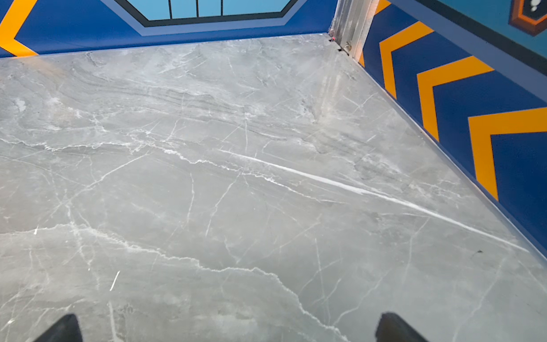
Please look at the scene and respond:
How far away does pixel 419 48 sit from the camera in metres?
0.390

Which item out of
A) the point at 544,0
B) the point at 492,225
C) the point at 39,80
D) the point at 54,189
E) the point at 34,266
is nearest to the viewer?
the point at 34,266

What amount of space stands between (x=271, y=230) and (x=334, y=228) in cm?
4.6

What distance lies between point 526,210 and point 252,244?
0.262 m

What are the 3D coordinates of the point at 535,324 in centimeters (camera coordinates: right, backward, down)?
(14.9, -20.4, 8.3)

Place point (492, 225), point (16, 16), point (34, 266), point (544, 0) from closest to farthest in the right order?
point (34, 266) → point (492, 225) → point (544, 0) → point (16, 16)

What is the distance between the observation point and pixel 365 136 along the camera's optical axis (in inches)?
11.83

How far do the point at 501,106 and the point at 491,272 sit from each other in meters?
0.166

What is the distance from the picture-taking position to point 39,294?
0.163 metres

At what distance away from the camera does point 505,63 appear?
0.305 metres

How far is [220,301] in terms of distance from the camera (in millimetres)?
179

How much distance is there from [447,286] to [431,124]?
0.230m

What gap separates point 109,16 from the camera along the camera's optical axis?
1.194 feet

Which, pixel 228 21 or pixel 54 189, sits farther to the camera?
pixel 228 21

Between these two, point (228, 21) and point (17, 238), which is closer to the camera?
point (17, 238)

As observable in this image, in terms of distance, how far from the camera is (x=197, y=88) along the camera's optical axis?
1.043 feet

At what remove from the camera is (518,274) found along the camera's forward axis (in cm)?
22.5

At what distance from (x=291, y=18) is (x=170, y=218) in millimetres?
367

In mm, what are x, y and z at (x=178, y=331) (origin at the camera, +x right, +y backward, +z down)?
(-54, -165, 84)

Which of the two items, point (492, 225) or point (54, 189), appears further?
point (492, 225)

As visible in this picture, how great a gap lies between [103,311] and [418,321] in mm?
183

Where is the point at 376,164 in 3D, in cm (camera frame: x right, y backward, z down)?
(8.6, -27.6, -0.6)

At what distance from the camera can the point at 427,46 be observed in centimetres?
37.8
